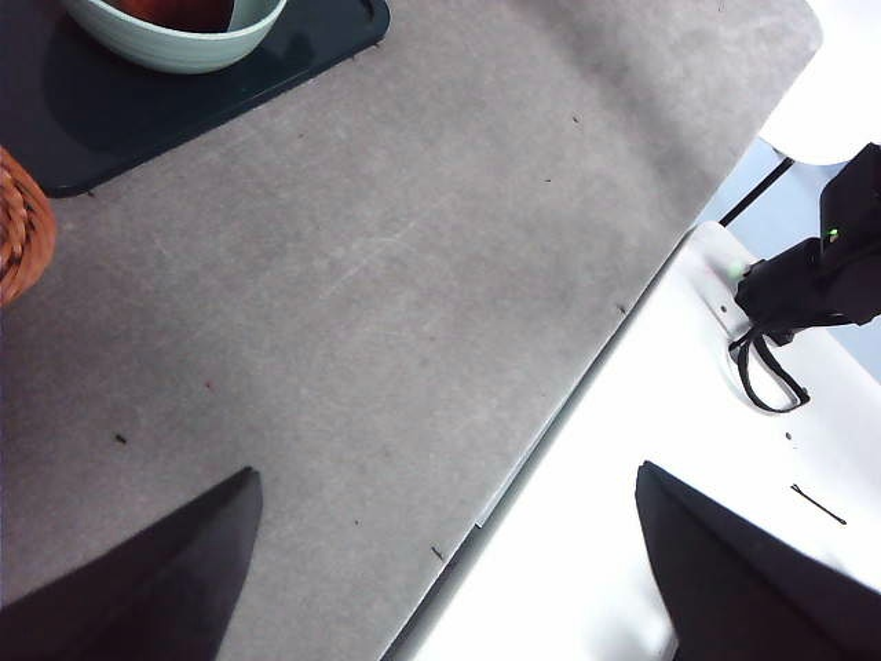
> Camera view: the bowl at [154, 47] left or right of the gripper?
From what I can see, left.
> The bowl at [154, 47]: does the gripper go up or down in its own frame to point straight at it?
Shift up.
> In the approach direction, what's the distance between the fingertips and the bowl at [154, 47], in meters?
0.224m from the fingertips.
